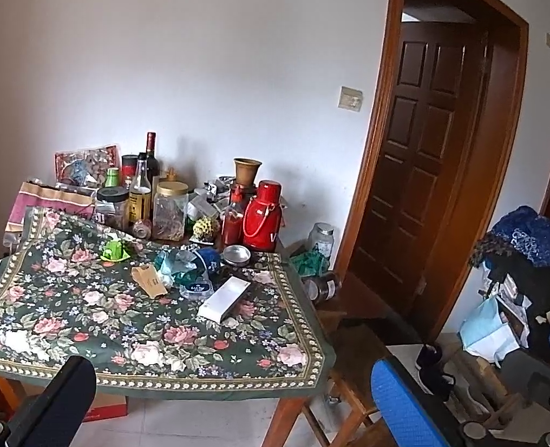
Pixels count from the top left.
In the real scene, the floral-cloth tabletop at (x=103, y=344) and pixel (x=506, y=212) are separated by 1922 millimeters, point to point.
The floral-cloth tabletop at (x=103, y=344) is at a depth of 491 millimeters.
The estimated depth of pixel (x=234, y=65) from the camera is 1051 millimeters.
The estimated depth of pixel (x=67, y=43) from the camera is 874 millimeters.
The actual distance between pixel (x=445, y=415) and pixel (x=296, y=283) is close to 750 millimeters.
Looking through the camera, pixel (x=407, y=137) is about 1998 millimeters away.
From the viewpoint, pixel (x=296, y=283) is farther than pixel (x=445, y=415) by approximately 744 millimeters.
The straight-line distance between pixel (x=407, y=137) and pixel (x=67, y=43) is 1921 millimeters.
